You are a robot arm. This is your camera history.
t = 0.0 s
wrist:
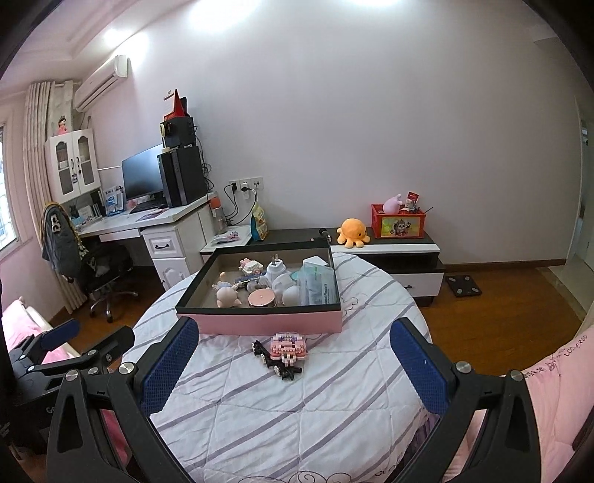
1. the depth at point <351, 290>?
Around 439 millimetres.
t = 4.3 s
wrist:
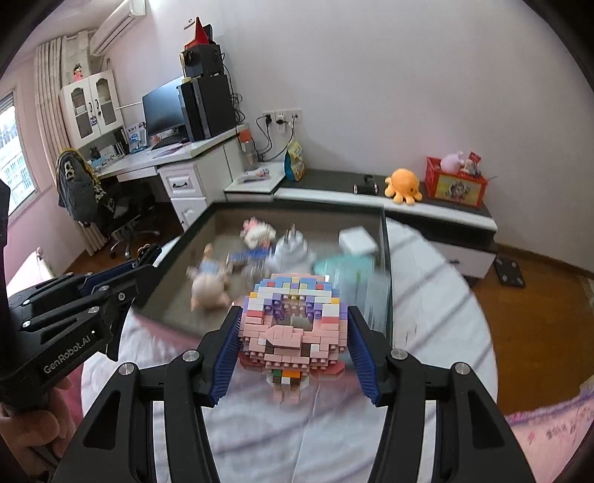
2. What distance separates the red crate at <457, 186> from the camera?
Around 893 millimetres.
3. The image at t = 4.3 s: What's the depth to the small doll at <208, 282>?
Around 255 millimetres.
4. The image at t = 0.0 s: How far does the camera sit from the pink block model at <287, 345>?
Around 307 millimetres.
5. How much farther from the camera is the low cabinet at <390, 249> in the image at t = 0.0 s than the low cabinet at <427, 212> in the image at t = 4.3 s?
308 millimetres.
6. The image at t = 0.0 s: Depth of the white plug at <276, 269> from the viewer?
Around 448 millimetres.
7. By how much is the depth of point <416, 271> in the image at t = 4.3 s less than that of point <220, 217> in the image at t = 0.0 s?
1284 millimetres.
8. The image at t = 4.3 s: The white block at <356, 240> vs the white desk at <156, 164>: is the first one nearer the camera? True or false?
True.
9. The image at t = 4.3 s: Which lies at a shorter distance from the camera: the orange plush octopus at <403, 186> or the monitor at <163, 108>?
The orange plush octopus.
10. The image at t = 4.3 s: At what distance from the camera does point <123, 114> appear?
Around 1493 millimetres.
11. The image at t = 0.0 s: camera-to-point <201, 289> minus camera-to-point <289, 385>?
Around 181 millimetres.
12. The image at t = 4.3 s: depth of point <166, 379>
Around 59 millimetres.
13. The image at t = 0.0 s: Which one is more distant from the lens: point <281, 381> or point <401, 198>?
Point <401, 198>.
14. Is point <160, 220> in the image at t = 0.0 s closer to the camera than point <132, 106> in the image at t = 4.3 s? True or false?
True.
